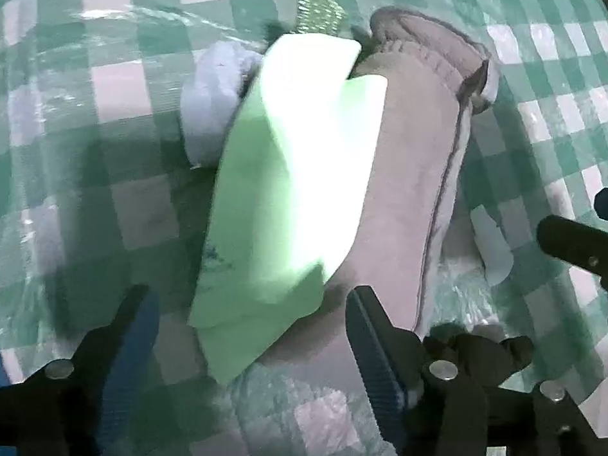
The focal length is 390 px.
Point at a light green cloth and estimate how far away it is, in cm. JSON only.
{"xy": [292, 175], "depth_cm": 14.6}
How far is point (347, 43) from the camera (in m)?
0.165
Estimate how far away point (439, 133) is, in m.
0.189
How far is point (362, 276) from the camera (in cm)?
18.3
